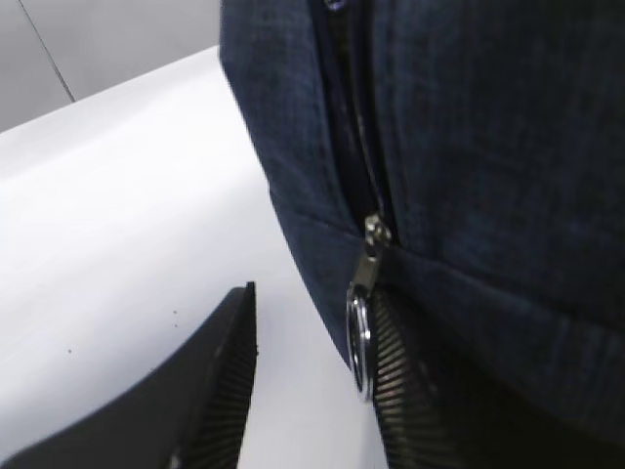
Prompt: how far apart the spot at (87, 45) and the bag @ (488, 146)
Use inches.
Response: 36.9

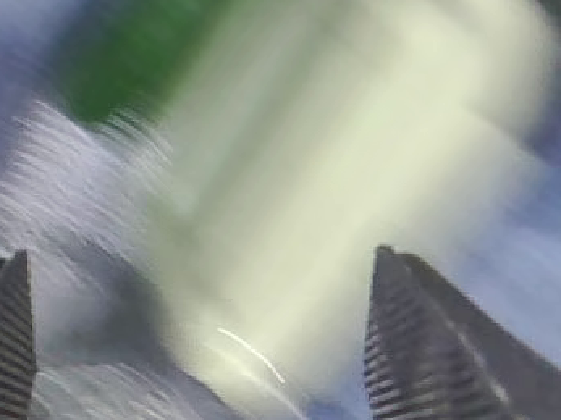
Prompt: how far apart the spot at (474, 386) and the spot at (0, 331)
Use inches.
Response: 2.2

